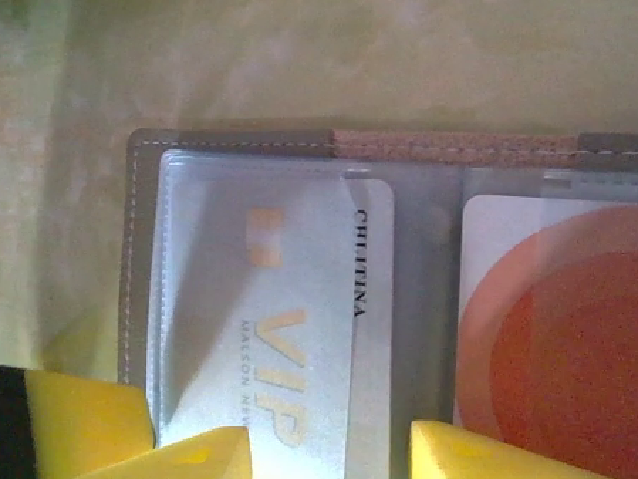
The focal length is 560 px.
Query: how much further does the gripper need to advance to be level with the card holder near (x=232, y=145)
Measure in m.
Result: 0.051 metres in the pointing direction.
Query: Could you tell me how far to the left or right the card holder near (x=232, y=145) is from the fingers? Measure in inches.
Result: About 0.8 inches left, I think.
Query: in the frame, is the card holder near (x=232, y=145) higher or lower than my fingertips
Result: In the frame, the card holder near (x=232, y=145) appears higher than the fingertips.
